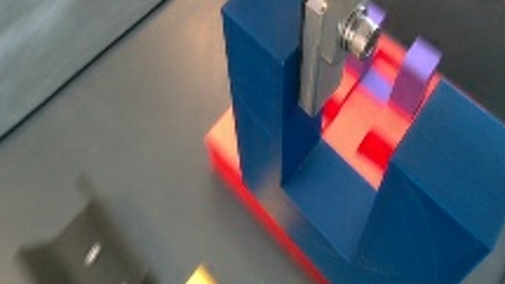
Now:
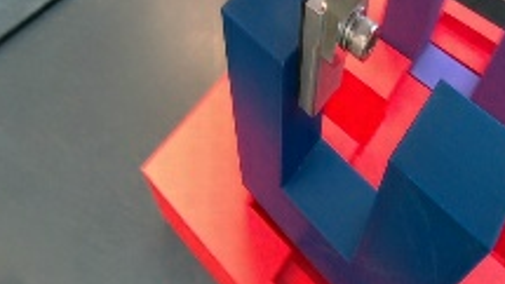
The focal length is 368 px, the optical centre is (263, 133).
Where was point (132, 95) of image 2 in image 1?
[188, 92]
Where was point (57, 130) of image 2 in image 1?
[143, 113]
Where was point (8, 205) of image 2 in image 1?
[118, 157]
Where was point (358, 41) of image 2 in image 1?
moved
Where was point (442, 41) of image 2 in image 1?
[379, 65]
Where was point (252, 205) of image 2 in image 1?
hidden
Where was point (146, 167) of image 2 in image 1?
[209, 133]
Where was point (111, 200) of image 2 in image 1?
[180, 156]
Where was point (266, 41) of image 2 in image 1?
moved
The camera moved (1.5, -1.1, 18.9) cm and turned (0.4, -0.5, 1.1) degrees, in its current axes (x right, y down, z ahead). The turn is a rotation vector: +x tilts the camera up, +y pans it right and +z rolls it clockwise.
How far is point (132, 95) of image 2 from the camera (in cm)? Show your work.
Same point in image 1: (188, 92)
Lens distortion: small, but non-square pixels can throw off triangulation
Depth ≈ 32.0 cm
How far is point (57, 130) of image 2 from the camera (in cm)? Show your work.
Same point in image 1: (143, 113)
Lens distortion: small
Without the rotation = (143, 113) rotated by (-0.4, 0.5, -1.1) degrees = (146, 118)
Shift in x = 146 - 57 = 89 px
Pixels from centre = 146 - 263 = -117 px
Depth = (focal length · move right - pixels from centre · move ahead) / shift = (368 · 1.5 - (-117) · 18.9) / 89 = (552 - (-2211.3)) / 89 = 2763.3 / 89 = 31.0 cm
